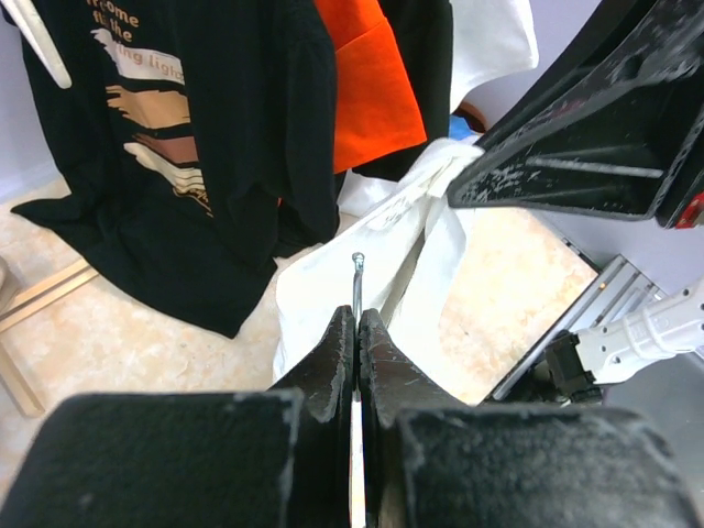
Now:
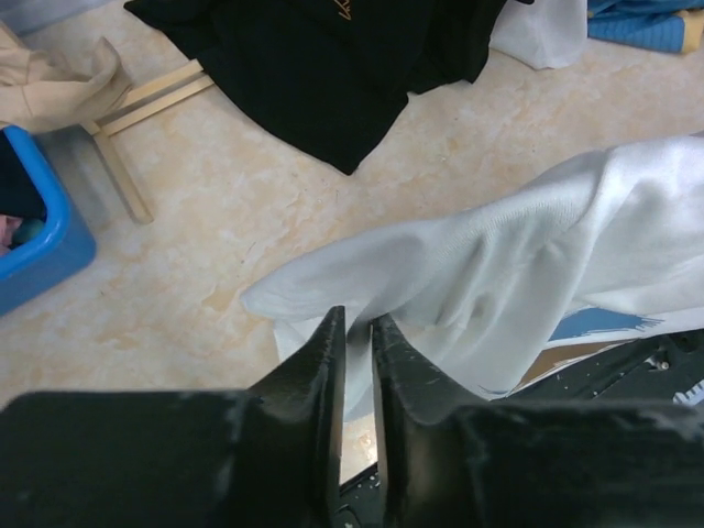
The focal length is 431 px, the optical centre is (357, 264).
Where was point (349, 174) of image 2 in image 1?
[232, 337]
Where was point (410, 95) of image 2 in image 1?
[278, 260]
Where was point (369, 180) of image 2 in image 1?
[250, 341]
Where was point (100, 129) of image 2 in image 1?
out of view
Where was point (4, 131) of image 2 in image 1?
out of view
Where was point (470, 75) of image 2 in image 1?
[326, 237]
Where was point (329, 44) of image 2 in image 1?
[202, 233]
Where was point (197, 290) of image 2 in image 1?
hidden
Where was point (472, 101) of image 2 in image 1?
hidden
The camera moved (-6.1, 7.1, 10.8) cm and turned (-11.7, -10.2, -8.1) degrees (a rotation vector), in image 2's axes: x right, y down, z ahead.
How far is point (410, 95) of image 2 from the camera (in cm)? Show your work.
Match in image 1: (278, 260)
Lens distortion: small
Corrected for the turn = (278, 260) rotated by (11.7, 10.2, 8.1) degrees = (362, 166)
Shift in y = 166 - 95 = 71 px
Pixels from centre = 166 - 264 = -98 px
Depth = (focal length * move down - pixels from centre * move ahead) / shift = (431 * 7.1 - (-98) * 10.8) / 71 = (3060.1 - (-1058.4)) / 71 = 4118.5 / 71 = 58.0 cm
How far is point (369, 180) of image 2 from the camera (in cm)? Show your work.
Match in image 1: (250, 341)
Lens distortion: small
Corrected for the turn = (250, 341) rotated by (11.7, 10.2, 8.1) degrees = (326, 241)
Shift in y = 241 - 180 = 61 px
Pixels from centre = 241 - 264 = -23 px
Depth = (focal length * move down - pixels from centre * move ahead) / shift = (431 * 7.1 - (-23) * 10.8) / 61 = (3060.1 - (-248.4)) / 61 = 3308.5 / 61 = 54.2 cm
